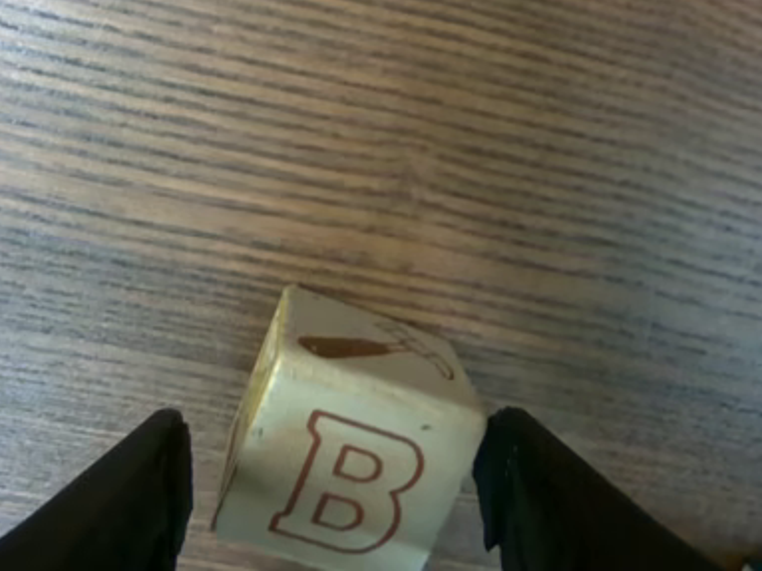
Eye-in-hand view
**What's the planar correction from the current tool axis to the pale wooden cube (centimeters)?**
Right by 0.3 centimetres and up by 0.8 centimetres.

